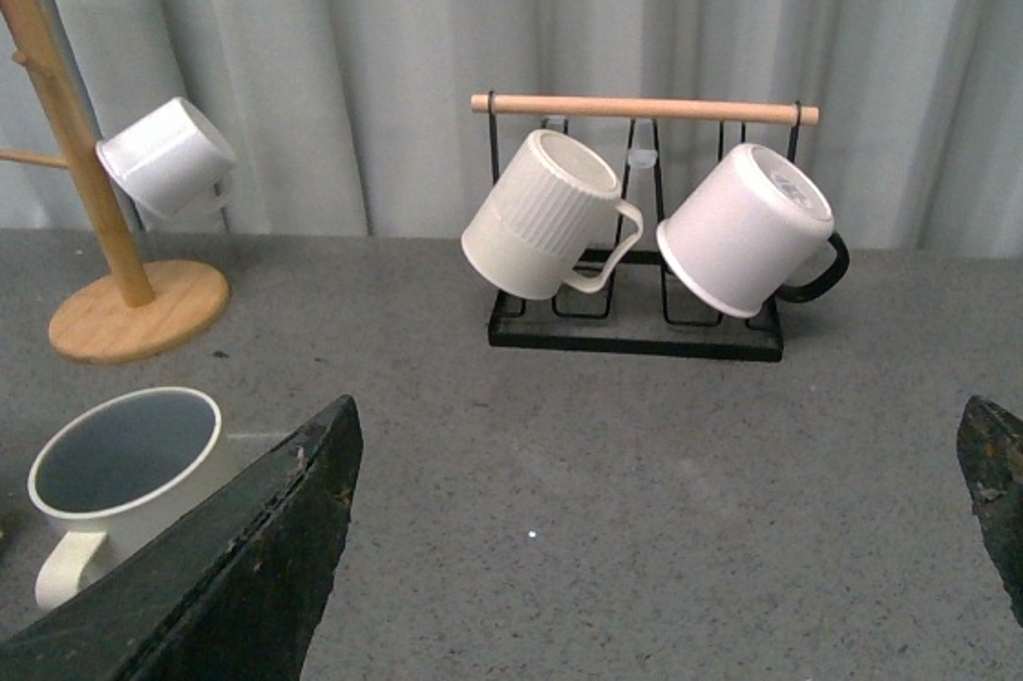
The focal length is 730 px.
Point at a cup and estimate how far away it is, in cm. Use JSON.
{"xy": [554, 201], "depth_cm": 47.7}
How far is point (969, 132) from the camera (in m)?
0.671
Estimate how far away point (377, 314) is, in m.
0.598
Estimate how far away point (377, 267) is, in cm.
66.2
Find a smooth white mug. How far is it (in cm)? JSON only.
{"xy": [757, 216], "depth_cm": 45.8}
